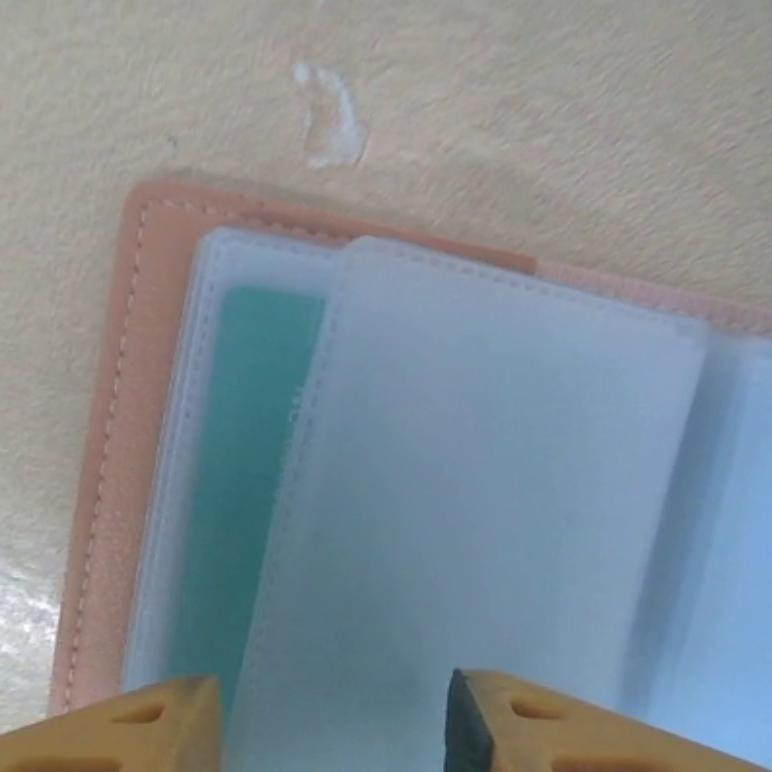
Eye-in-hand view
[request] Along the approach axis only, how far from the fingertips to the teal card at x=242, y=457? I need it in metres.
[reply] 0.029 m
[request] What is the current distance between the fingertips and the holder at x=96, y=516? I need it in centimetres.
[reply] 4.7 cm
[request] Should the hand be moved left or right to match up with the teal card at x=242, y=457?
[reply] left
